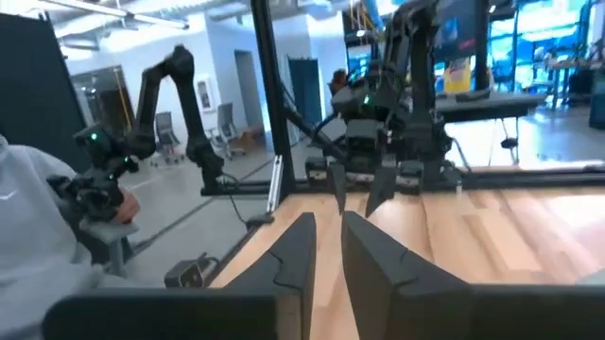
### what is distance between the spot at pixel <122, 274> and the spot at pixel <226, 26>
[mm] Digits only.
4710

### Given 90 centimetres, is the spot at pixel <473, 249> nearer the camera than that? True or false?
true

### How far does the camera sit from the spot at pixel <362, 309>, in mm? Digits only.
81

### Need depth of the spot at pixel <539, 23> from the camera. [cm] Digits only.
423.7

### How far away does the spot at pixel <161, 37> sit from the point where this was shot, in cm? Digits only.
464.2

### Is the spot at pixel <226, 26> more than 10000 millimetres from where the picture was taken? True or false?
false

